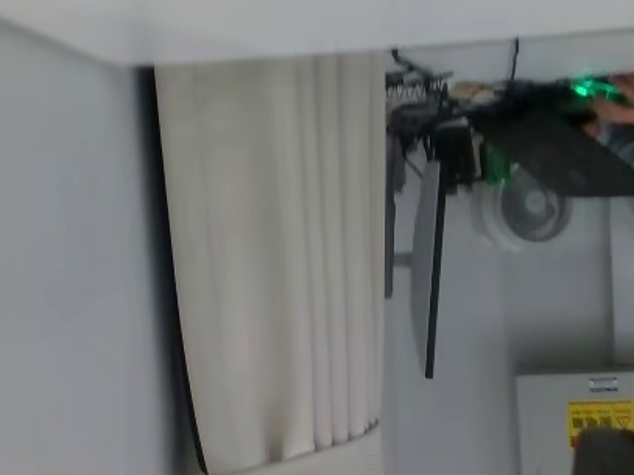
Am I right that the spot at (x=70, y=47) is closer to the camera than the spot at (x=535, y=351), or not? Return a boolean.

True

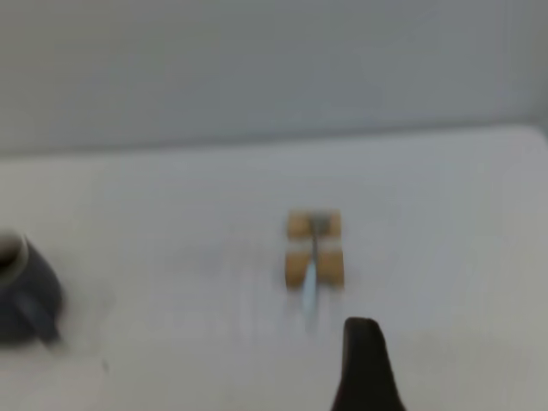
Am I right that the spot at (x=257, y=14) is closer to the camera than the spot at (x=58, y=158), or not? Return a boolean.

True

